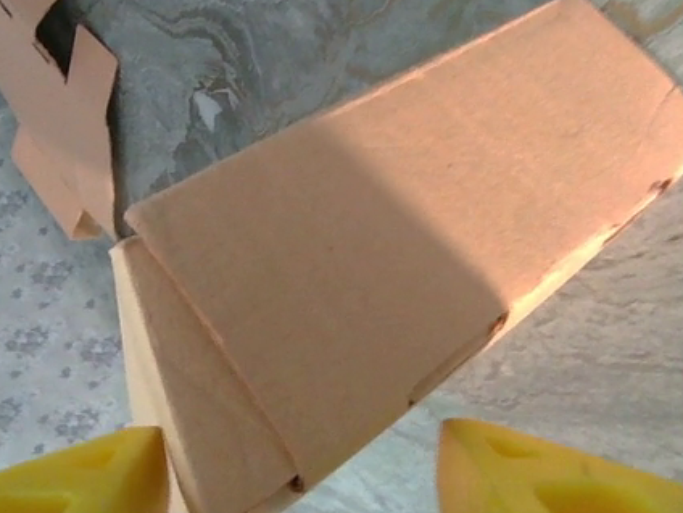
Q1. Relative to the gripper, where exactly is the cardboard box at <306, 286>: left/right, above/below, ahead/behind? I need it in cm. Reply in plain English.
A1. 0.0 centimeters to the right, 2.6 centimeters up and 0.6 centimeters forward from the fingertips.

